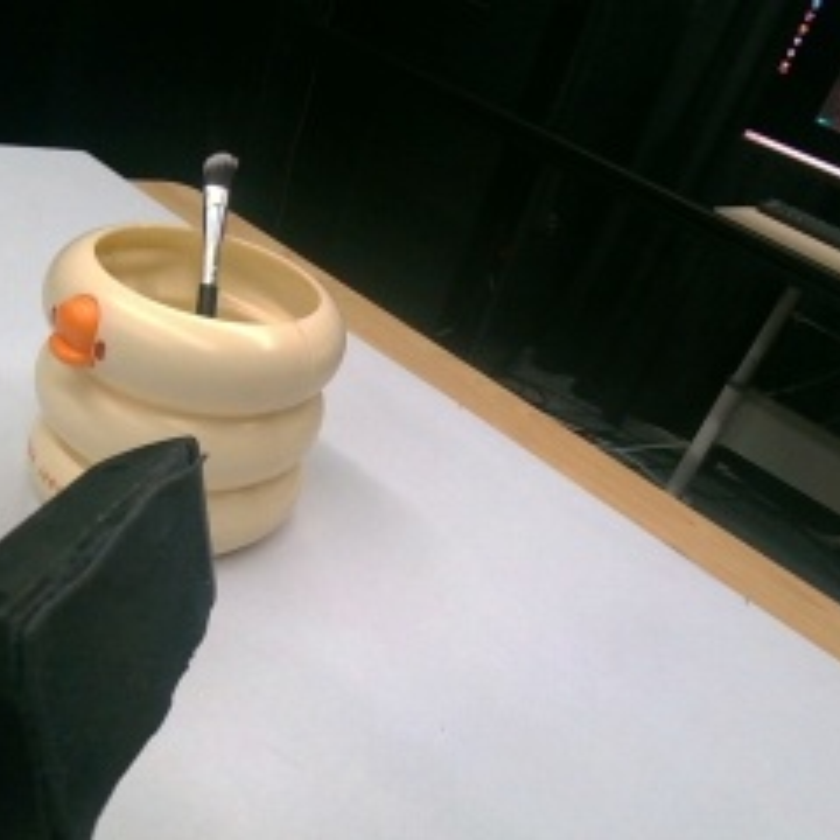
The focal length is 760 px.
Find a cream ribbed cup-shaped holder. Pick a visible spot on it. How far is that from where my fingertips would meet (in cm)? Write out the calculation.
Where the fingertips would meet: pixel (535, 464), depth ≈ 11.2 cm
Cream ribbed cup-shaped holder: pixel (152, 372), depth ≈ 23.7 cm
Ahead = object depth - fingertip depth = 23.7 - 11.2 = 12.5 cm
Right of the fingertips ≈ -11.0 cm
Down from the fingertips ≈ -2.1 cm
Distance = √(ahead² + right² + down²) = √(12.5² + (-11.0)² + (-2.1)²) = 16.8 cm
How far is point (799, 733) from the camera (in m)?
0.33
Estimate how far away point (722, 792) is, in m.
0.29
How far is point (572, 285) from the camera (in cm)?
219.7
